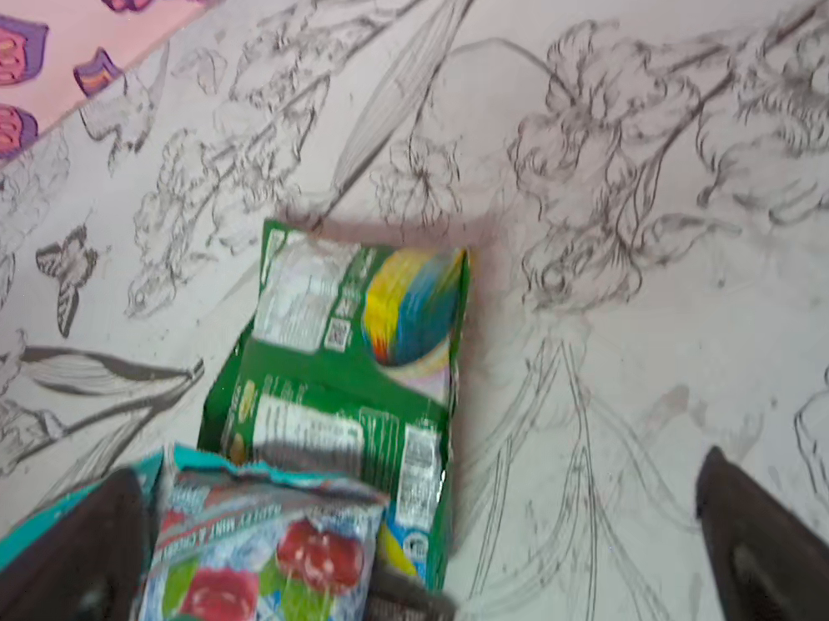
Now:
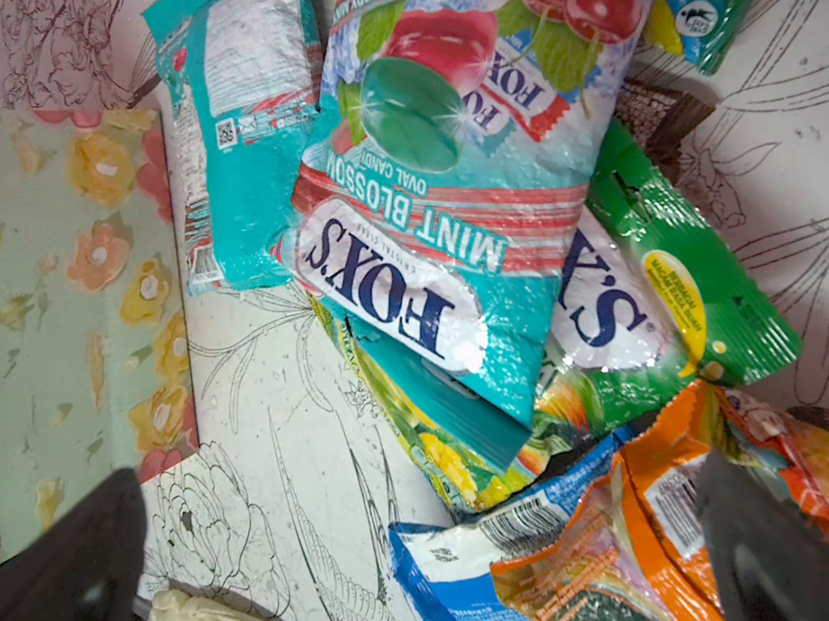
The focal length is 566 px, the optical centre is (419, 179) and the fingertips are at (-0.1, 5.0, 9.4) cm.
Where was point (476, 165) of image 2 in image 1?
out of view
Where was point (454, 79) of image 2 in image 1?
out of view
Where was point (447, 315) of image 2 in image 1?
out of view
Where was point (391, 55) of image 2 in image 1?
[185, 612]
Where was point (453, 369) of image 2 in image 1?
out of view
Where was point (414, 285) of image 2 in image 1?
out of view
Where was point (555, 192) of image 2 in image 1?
out of view
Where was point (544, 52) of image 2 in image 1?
[290, 609]
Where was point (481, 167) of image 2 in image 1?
out of view
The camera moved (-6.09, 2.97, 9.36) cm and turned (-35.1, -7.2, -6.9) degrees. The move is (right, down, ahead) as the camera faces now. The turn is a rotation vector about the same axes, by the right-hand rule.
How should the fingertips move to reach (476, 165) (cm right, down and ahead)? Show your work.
In image 1: out of view, so can't triangulate
Depth by eye ≈ 17.1 cm
Right of the camera = (x - centre x) · depth / focal length = (476 - 419) · 17.1 / 566 = 1.7 cm
Down from the camera = (y - centre y) · depth / focal length = (165 - 179) · 17.1 / 566 = -0.4 cm
From the fingertips = (right, down, depth) - fingertips = (1.7, -0.4, 17.1) - (-0.1, 5.0, 9.4) = (1.8, -5.4, 7.7) cm
Would closing now pinch that exact spot? no
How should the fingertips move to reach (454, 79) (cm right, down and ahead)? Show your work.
In image 1: out of view, so can't triangulate
Depth by eye ≈ 17.7 cm
Right of the camera ≈ 1.1 cm
Down from the camera ≈ -2.9 cm
From the fingertips = (right, down, depth) - fingertips = (1.1, -2.9, 17.7) - (-0.1, 5.0, 9.4) = (1.2, -7.9, 8.3) cm
Would closing now pinch that exact spot? no
